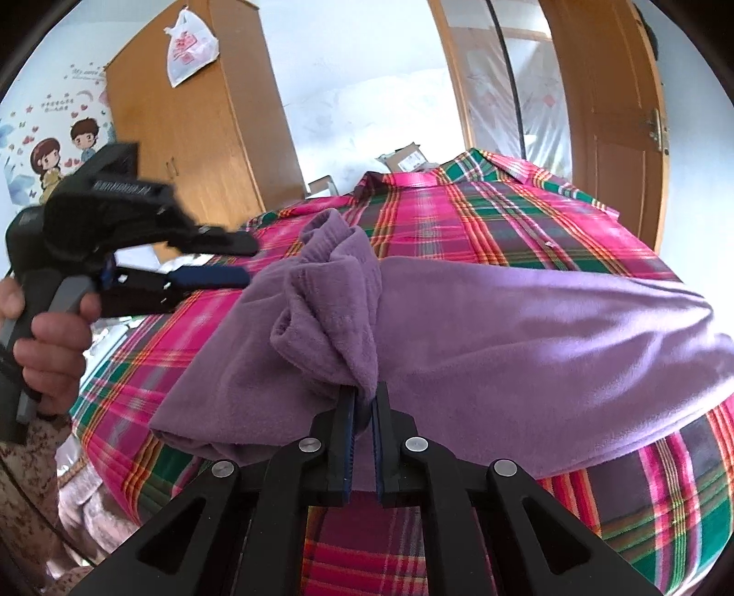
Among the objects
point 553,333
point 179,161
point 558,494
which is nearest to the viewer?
point 558,494

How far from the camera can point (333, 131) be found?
1.349 metres

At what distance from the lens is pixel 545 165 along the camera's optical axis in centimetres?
145.0

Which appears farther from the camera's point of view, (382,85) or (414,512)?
(382,85)

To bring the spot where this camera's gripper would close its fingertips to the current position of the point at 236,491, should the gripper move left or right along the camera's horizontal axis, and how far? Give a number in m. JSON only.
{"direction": "left", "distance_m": 0.034}

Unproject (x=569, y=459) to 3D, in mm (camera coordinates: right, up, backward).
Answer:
(96, -68, -95)

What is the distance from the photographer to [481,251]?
0.289m

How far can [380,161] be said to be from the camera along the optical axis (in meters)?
1.410

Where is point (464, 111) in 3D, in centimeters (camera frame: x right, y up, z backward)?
(53.0, 109.3, -115.6)

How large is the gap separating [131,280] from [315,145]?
5.222 feet

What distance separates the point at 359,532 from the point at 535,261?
0.278 m

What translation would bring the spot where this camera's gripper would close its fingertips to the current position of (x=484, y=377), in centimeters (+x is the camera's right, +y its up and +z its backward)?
(6.3, 0.3, -1.3)

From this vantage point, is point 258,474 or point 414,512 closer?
point 258,474

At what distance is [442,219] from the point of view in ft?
1.293

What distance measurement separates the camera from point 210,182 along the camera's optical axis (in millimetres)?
1025

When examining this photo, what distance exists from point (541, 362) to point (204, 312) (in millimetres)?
367

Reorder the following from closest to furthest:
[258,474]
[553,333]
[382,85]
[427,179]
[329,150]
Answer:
[258,474] → [553,333] → [427,179] → [382,85] → [329,150]

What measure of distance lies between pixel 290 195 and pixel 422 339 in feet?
4.663

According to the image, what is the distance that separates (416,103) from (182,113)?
1.168 meters

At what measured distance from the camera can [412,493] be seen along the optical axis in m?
0.063

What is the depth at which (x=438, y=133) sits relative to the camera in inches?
49.91

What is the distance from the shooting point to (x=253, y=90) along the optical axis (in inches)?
37.69

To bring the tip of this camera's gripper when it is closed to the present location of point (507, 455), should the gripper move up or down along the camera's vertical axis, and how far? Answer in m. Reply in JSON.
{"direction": "down", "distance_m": 0.029}

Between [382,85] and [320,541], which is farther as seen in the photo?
[382,85]

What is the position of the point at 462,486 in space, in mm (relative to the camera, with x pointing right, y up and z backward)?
(24, -42, -58)

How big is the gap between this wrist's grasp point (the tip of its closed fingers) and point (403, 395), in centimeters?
2.4

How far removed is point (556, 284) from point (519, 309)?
4.7 centimetres
